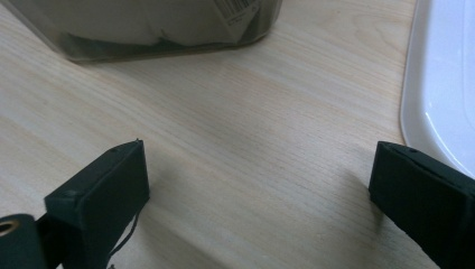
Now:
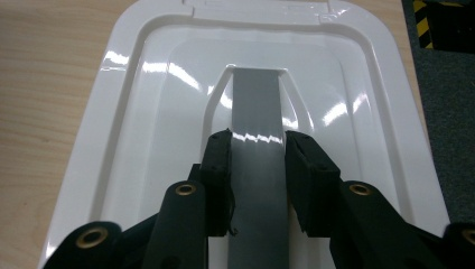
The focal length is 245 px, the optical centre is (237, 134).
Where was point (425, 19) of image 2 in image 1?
out of view
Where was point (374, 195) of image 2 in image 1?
on the gripper
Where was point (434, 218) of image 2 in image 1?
out of view
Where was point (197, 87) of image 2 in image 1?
out of view
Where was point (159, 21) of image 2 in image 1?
out of view
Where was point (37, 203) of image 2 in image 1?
[347, 13]
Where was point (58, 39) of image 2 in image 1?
out of view
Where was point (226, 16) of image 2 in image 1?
out of view
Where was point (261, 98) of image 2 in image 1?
out of view
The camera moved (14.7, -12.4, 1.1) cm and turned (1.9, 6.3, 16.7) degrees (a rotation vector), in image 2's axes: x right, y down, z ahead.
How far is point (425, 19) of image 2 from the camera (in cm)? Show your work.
Match in image 1: out of view, so can't triangulate
Depth ≈ 115.1 cm
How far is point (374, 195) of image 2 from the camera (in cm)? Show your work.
Match in image 1: it moves with the camera, so can't triangulate
Depth ≈ 6.7 cm
